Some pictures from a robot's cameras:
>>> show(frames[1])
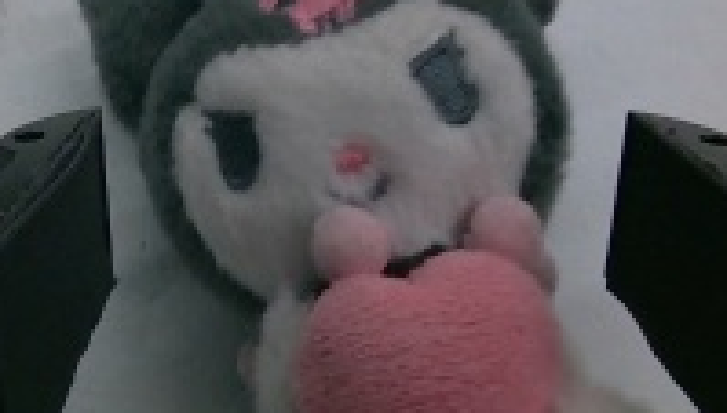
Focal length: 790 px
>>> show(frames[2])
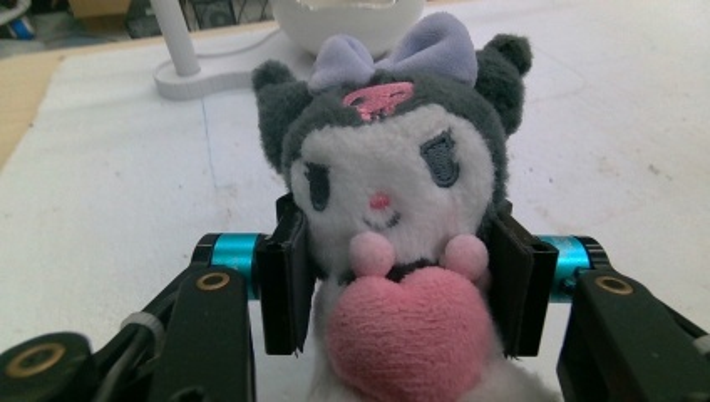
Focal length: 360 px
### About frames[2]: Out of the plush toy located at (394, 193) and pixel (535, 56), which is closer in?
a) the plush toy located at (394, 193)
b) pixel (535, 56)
a

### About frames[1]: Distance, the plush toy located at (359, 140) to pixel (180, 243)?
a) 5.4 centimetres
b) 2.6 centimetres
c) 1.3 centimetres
b

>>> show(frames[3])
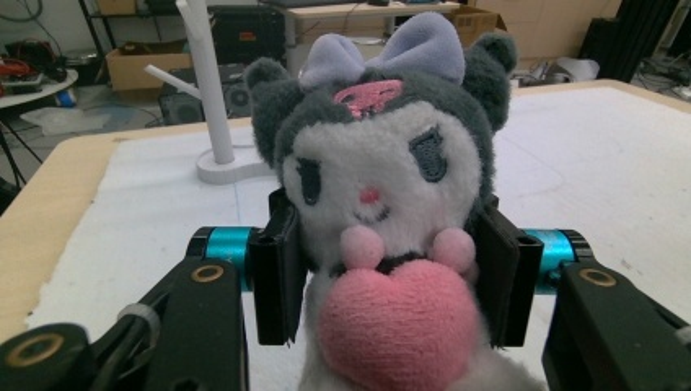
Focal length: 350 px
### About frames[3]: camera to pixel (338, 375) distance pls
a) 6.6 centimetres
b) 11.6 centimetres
a

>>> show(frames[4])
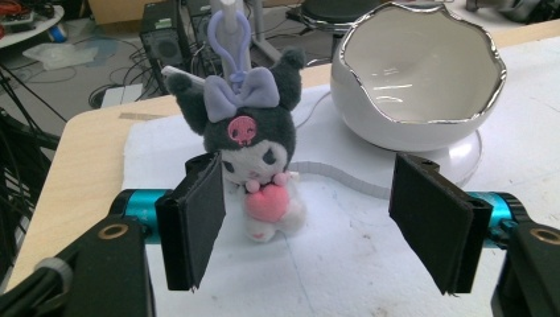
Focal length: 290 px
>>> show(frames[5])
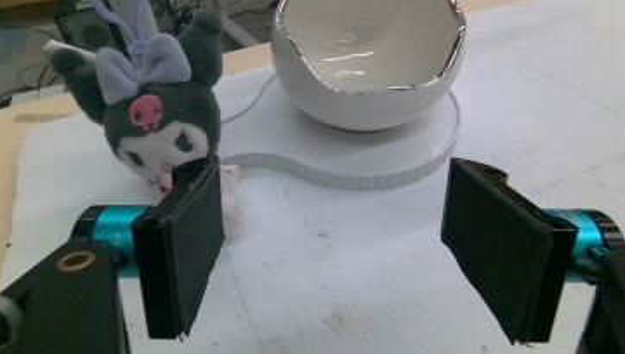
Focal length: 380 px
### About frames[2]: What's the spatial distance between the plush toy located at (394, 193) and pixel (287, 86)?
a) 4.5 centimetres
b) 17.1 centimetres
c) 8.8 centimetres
a

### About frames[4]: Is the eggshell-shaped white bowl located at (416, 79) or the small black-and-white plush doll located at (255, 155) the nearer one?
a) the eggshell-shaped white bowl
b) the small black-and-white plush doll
b

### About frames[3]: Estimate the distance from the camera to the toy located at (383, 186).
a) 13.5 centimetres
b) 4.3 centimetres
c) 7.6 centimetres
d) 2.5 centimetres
c

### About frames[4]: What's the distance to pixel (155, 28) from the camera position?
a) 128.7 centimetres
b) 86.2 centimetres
a

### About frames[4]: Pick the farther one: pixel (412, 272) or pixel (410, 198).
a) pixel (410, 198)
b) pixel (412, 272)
b

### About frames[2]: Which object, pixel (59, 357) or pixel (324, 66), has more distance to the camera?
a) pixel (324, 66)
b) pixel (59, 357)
a

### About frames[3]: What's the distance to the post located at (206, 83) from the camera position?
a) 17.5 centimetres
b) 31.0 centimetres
b

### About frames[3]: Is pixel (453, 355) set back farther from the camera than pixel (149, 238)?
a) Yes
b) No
b

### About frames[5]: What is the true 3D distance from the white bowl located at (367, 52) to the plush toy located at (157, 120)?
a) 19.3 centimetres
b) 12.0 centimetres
a

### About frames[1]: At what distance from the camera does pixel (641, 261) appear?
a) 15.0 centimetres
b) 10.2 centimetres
b

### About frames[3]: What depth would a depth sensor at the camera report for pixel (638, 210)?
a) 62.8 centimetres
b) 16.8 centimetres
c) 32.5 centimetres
c

